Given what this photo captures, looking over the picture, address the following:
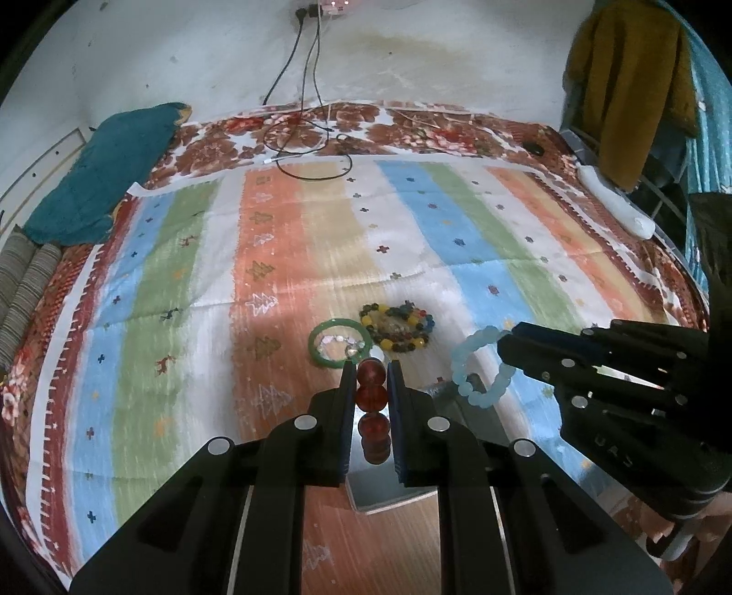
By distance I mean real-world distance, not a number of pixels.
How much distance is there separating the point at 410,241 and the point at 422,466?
422 millimetres

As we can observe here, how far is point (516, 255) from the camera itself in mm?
472

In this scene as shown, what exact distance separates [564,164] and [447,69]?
1.949 feet

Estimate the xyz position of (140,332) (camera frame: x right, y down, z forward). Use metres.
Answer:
(-0.323, 0.043, 0.296)

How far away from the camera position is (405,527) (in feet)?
0.654

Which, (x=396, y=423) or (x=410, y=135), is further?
(x=410, y=135)

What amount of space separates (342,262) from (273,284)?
0.352 feet

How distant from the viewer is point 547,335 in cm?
13.4

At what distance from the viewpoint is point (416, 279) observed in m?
0.402

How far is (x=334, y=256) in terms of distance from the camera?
420 millimetres

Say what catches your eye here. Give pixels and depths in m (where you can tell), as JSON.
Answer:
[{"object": "mixed bead bracelet", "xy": [397, 327]}, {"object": "red bead bracelet", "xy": [373, 398]}, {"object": "grey metal box", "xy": [389, 492], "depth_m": 0.177}, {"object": "pale blue bead bracelet", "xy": [478, 373]}, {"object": "teal cloth", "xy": [105, 174]}, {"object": "green bangle", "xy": [340, 344]}]

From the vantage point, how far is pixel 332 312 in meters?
0.356

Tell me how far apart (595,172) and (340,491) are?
1.269 meters

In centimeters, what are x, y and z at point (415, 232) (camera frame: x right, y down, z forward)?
(7.7, -12.1, 47.5)

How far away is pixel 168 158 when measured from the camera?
0.596 meters

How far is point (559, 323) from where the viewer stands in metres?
0.380

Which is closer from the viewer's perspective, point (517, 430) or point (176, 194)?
point (517, 430)

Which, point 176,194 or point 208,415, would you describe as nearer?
point 208,415
